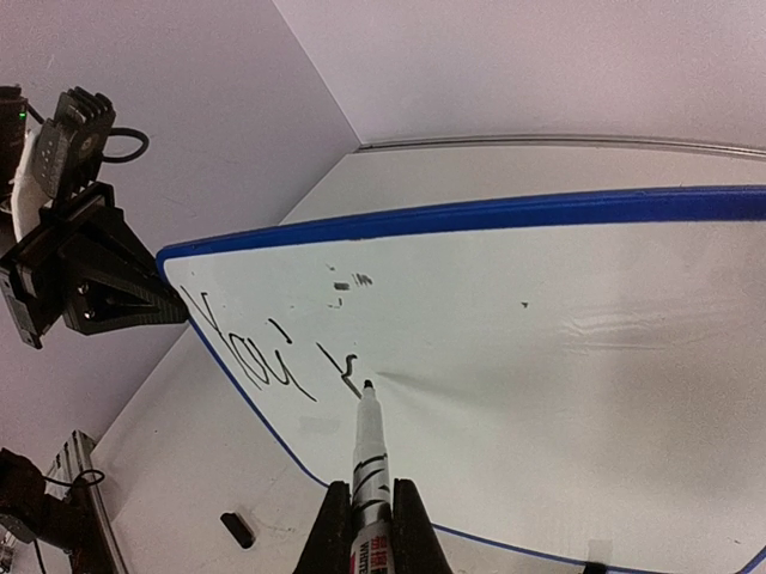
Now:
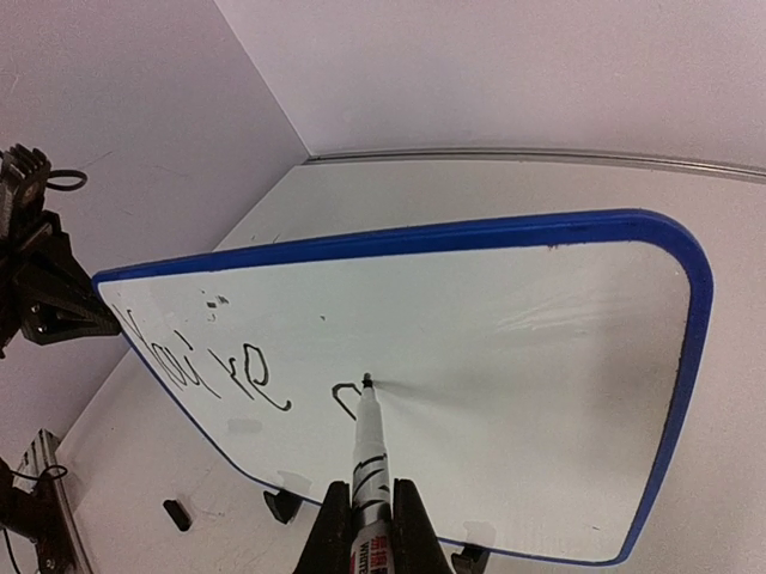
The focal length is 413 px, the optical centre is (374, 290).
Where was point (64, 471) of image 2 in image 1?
[100, 476]
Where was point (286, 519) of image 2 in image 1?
hidden
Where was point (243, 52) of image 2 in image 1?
[292, 36]
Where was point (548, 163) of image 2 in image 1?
[627, 149]
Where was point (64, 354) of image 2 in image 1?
[101, 350]
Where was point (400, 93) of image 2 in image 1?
[464, 77]
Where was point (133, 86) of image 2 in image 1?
[178, 68]
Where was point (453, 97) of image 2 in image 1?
[521, 81]
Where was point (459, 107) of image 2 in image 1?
[527, 91]
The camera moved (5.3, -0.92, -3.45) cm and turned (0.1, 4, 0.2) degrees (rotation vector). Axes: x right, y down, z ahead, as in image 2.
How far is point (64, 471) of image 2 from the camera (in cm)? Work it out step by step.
Same point in image 1: (100, 476)
Lens distortion: too large to triangulate
Depth ≈ 46.4 cm
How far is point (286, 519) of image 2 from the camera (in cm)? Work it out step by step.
Same point in image 1: hidden, so can't triangulate
Depth ≈ 28.9 cm
